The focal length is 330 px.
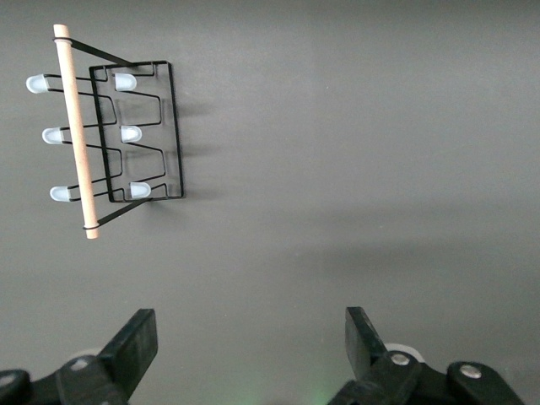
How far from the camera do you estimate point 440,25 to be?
509 millimetres

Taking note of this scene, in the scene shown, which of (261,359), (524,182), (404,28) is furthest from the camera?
(261,359)

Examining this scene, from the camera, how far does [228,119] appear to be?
54.9cm

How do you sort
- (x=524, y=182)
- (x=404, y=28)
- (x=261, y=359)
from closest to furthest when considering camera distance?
(x=404, y=28), (x=524, y=182), (x=261, y=359)

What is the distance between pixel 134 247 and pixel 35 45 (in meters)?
0.37

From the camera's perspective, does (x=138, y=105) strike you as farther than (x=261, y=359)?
No

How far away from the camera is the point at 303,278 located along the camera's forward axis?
60.5cm

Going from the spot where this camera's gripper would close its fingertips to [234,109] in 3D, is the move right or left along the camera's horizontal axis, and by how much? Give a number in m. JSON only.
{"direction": "left", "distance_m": 0.052}

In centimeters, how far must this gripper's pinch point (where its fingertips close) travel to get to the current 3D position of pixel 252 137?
42.9

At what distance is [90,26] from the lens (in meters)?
0.53

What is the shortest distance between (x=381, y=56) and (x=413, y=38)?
5.4 centimetres

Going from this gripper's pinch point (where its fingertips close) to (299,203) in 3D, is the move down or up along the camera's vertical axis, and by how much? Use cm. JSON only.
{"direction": "up", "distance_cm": 6.7}

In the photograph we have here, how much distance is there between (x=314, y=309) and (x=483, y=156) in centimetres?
39.9

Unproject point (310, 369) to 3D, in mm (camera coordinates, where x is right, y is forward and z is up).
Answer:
(76, 646, -324)

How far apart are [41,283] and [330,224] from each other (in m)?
0.56

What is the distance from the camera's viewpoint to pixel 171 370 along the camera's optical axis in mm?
658

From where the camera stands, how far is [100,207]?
1.935 ft

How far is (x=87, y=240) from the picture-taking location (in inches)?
23.77

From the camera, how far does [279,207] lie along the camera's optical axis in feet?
1.90

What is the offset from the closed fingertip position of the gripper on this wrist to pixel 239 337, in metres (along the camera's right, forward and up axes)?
(-0.055, 0.472, -0.193)

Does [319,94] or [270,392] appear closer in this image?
[319,94]

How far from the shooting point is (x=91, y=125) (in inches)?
22.01

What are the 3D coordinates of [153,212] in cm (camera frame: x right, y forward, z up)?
(-21.4, 58.8, -1.1)

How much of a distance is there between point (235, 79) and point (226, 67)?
0.081ft

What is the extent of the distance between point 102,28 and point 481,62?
612 mm

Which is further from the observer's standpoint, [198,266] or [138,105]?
[198,266]

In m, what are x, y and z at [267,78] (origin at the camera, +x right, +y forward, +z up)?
(-0.008, 0.533, 0.209)
